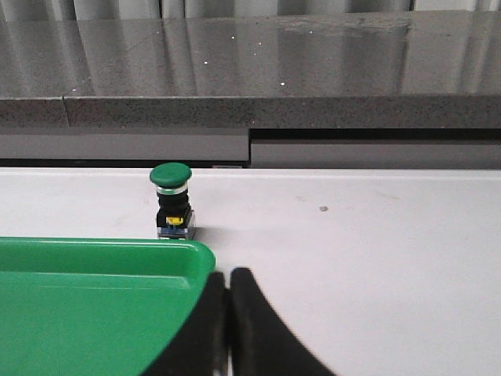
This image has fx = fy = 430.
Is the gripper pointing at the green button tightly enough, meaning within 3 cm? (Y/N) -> N
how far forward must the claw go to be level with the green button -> 26.5 cm ahead.
